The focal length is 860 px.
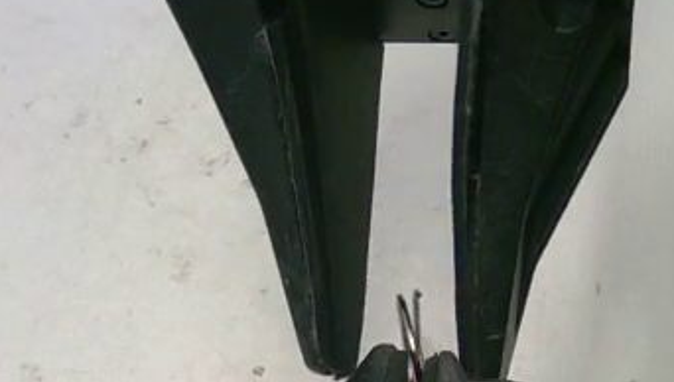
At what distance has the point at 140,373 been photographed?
0.383 m

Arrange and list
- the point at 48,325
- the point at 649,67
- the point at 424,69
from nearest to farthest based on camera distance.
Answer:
the point at 48,325 → the point at 649,67 → the point at 424,69

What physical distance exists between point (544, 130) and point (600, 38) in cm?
1.7

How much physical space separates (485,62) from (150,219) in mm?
341

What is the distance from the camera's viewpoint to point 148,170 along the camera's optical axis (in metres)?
0.481

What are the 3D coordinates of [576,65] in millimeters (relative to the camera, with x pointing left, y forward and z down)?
(-38, 133, -20)

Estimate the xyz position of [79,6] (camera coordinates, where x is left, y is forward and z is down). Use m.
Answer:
(0.172, 0.621, -0.124)

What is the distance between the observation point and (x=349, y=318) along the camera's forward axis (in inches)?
6.91

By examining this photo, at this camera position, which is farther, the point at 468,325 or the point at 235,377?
the point at 235,377

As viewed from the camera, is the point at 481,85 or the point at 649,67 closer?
the point at 481,85

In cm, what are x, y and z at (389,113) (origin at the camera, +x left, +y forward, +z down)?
(-3.0, 47.1, -4.2)

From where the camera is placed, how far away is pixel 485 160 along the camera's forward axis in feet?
0.466

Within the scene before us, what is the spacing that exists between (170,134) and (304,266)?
35.3 centimetres

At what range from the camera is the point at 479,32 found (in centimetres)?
13.3

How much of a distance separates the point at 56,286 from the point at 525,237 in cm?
33.6

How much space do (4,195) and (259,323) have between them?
189mm

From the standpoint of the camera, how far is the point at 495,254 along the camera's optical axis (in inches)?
5.82

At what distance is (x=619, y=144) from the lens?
0.415m

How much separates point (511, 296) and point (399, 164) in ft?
0.953

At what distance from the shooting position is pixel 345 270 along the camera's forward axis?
17.1cm

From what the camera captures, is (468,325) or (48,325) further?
(48,325)

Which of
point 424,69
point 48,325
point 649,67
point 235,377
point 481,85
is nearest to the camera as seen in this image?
point 481,85

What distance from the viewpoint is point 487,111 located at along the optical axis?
13.9 centimetres
